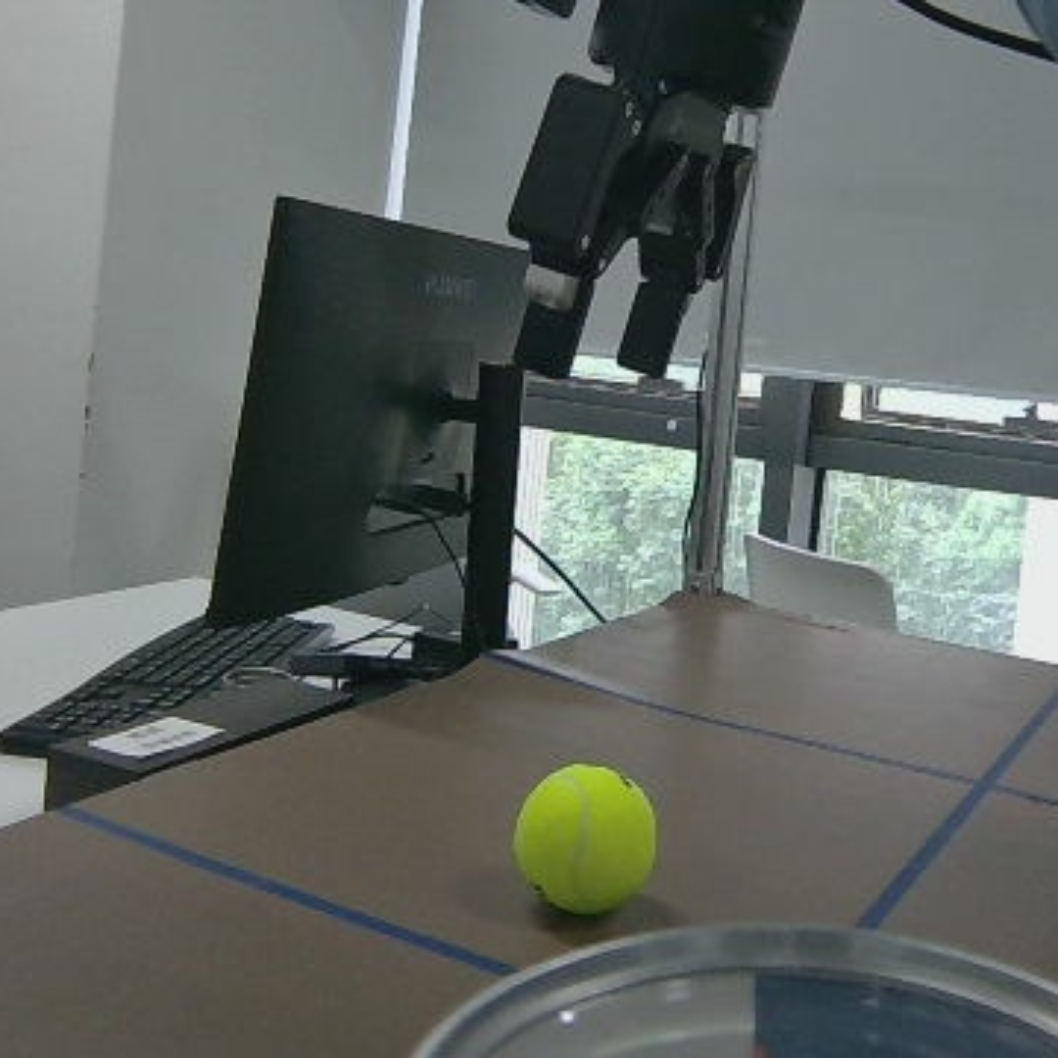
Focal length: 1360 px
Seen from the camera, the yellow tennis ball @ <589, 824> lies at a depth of 63.6 centimeters.
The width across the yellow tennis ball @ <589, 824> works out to 6.5 centimeters.
